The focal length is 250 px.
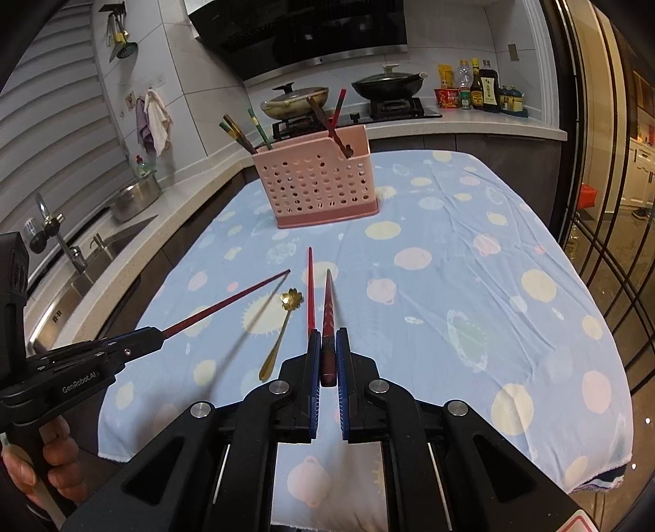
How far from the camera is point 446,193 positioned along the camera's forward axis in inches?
16.58

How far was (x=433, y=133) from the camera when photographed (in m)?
0.700

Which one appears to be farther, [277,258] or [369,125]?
[369,125]

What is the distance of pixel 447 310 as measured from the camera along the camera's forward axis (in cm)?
24.1

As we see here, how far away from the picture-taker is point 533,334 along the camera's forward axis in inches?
7.38

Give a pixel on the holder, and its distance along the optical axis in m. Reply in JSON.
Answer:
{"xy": [315, 184], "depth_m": 0.386}

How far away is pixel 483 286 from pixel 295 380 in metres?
0.252

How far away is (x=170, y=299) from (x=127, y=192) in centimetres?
68.4

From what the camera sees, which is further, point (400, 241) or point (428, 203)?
point (428, 203)

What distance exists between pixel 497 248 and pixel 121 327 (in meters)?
0.678

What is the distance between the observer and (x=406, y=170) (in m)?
0.532

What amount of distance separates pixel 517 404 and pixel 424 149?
32.95 inches

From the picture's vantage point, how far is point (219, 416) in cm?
6.7

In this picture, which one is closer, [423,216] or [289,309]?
[289,309]

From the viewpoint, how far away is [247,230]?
1.564ft

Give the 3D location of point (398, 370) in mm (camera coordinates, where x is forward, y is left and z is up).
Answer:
(208, -61, -85)

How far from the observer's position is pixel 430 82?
0.979m

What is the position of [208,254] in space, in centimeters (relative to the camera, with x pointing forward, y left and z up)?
(44.6, 23.0, 3.9)
